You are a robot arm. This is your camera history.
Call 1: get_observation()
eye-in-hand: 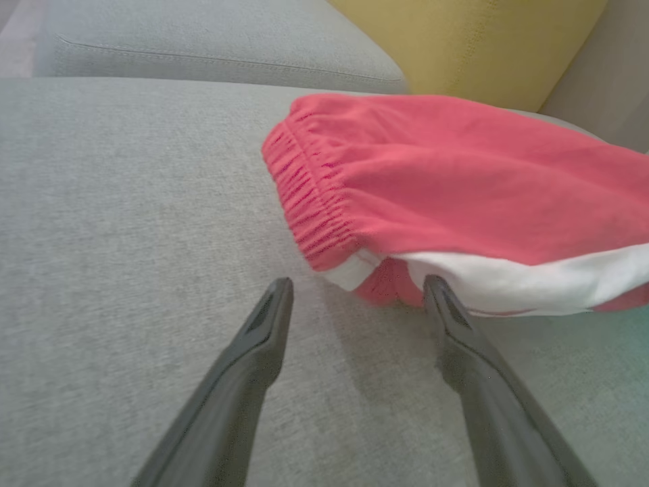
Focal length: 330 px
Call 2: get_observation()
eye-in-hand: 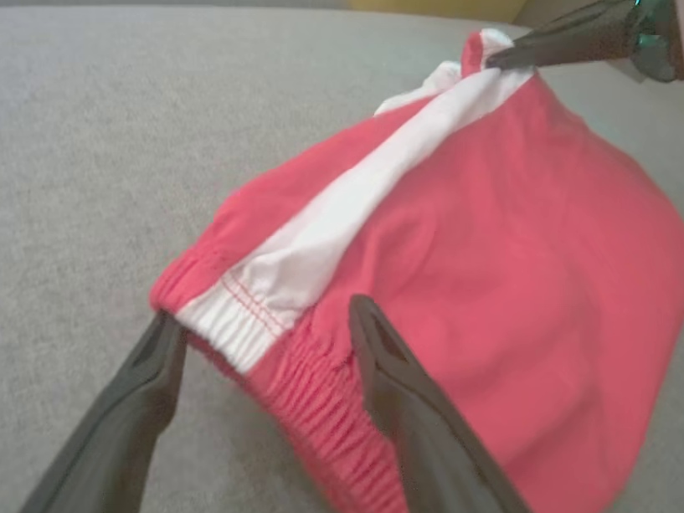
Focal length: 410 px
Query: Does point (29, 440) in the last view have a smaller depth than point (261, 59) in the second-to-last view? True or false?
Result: True
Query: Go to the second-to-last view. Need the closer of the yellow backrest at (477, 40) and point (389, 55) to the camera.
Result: The yellow backrest at (477, 40)
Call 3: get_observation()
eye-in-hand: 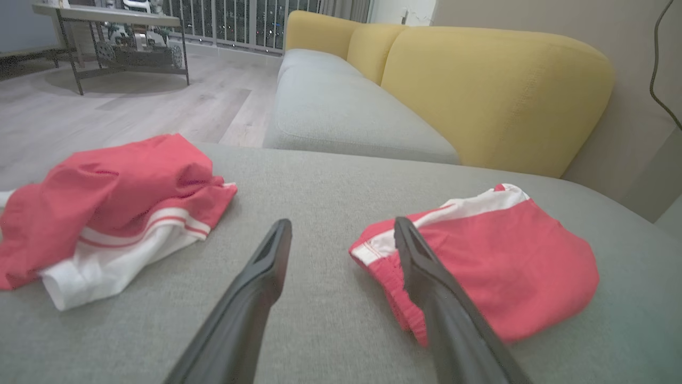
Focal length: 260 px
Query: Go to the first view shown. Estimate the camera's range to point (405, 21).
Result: Roughly 0.611 m
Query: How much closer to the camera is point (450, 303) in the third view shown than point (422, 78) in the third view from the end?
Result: 0.530 m
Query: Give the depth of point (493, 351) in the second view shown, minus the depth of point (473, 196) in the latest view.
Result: -0.285 m
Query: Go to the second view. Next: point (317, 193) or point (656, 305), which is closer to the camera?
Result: Point (317, 193)
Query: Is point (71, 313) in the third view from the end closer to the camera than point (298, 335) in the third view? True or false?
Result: True
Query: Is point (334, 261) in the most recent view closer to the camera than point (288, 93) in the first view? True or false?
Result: True
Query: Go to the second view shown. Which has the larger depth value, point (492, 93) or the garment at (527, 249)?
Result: Point (492, 93)
